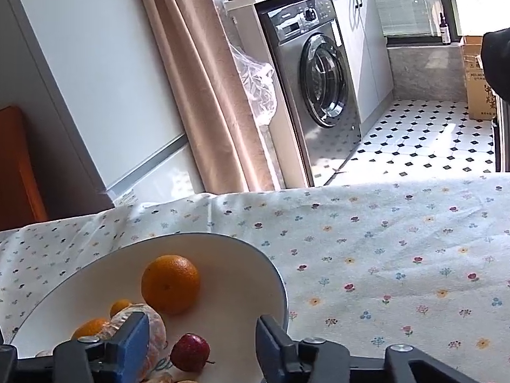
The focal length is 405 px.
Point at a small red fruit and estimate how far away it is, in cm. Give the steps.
Pixel: (190, 351)
Edge pixels: (174, 344), (206, 363)
Span in the image = √((206 − 174)² + (363 − 344)²) = 37 px
Actual span ≈ 2.3 cm
Distance from the camera = focal length × actual span ÷ span in the image = 405 × 2.3 ÷ 37 = 25.2 cm
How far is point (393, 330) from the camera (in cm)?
22.3
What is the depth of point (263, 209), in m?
0.388
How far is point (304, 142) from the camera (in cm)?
163.8
